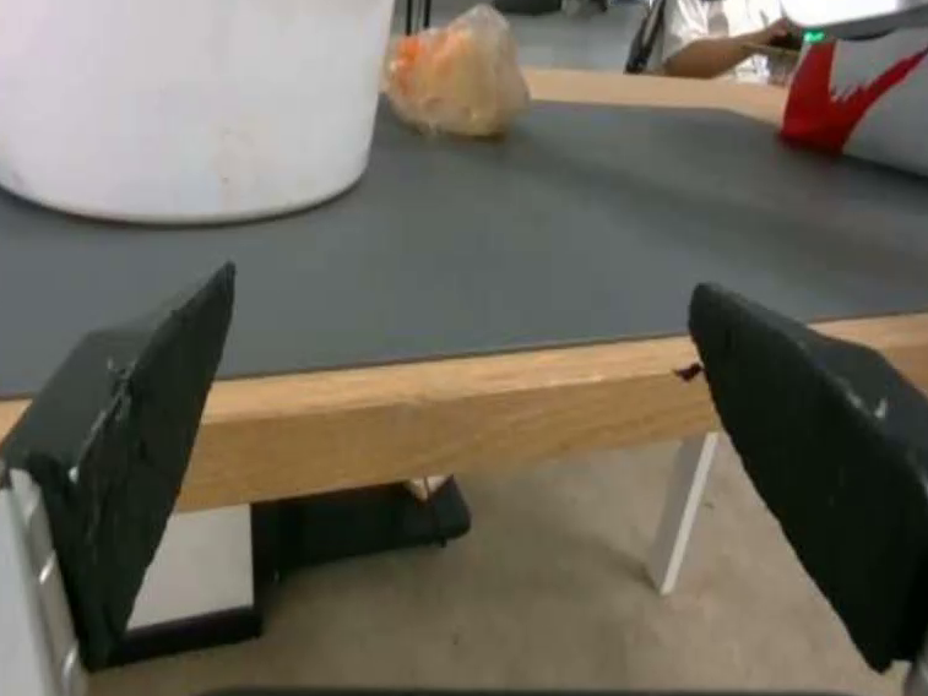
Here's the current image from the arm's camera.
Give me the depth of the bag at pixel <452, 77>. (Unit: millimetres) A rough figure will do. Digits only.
419
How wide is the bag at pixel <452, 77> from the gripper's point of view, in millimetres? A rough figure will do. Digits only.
94
